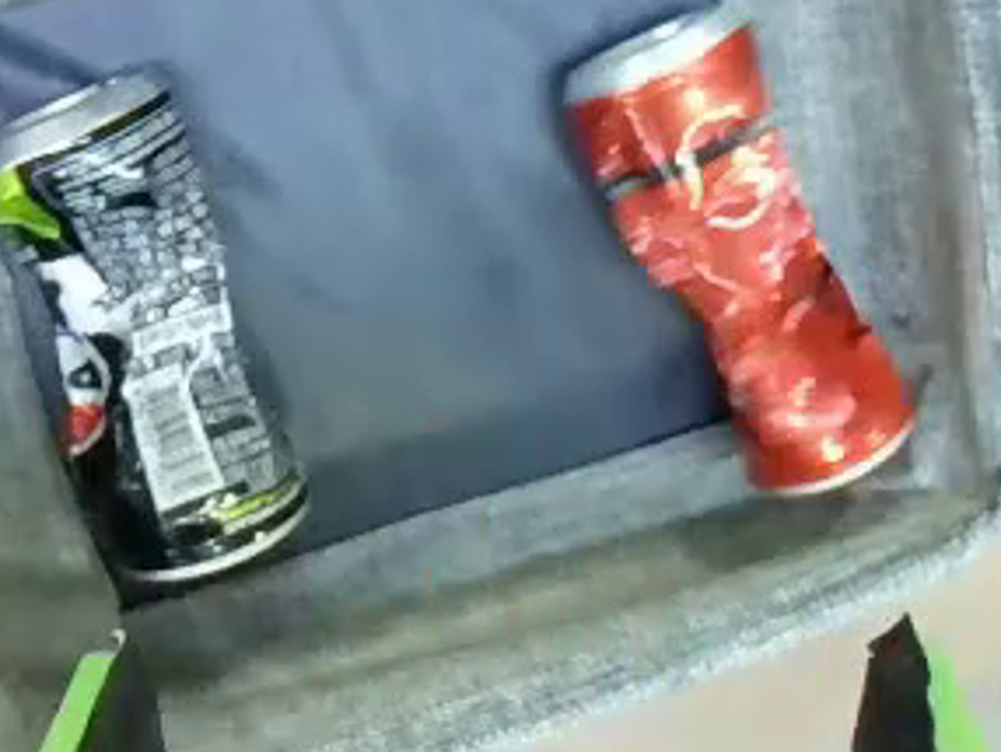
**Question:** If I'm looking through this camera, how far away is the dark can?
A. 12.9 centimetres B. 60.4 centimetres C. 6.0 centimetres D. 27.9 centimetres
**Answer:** D.

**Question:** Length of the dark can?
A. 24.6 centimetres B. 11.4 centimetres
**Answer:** B.

